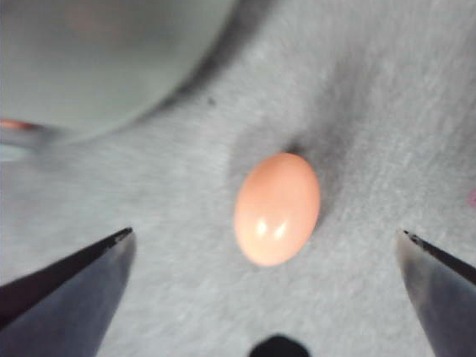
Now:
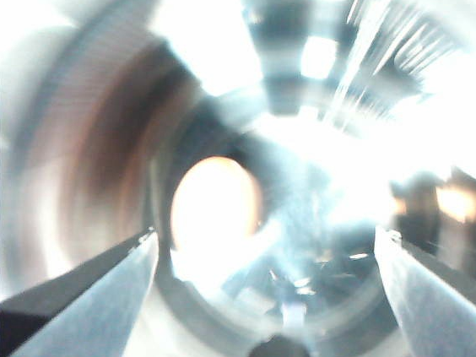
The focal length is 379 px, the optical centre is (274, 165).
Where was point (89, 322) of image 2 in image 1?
on the gripper
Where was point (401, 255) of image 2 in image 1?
on the gripper
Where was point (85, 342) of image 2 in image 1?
on the gripper
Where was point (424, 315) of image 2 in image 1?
on the gripper
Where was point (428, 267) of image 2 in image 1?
on the gripper
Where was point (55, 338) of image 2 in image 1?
on the gripper
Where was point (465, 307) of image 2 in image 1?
on the gripper
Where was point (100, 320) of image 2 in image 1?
on the gripper
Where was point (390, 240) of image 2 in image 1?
on the gripper
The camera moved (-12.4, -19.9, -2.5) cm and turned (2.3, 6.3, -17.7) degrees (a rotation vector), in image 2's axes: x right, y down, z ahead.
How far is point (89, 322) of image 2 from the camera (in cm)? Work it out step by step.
In image 1: it moves with the camera, so can't triangulate
Depth: about 8.2 cm
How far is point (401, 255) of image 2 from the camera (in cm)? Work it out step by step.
In image 1: it moves with the camera, so can't triangulate
Depth: about 11.2 cm
